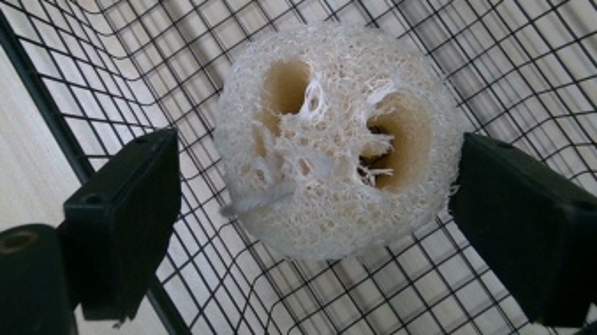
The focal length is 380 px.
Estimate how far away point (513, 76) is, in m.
0.168
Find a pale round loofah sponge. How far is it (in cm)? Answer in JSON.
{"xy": [339, 133], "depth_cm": 9.2}
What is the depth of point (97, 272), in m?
0.065
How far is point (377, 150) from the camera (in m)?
0.095
